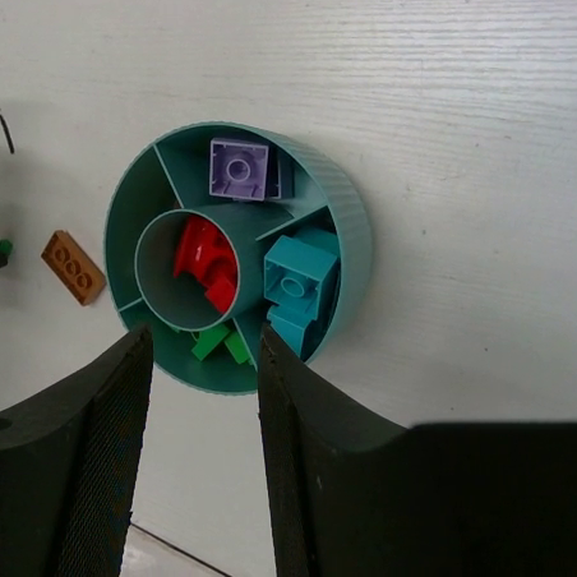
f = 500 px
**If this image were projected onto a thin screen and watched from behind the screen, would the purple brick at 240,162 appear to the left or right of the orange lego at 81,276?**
left

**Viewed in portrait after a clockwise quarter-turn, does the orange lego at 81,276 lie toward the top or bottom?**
top

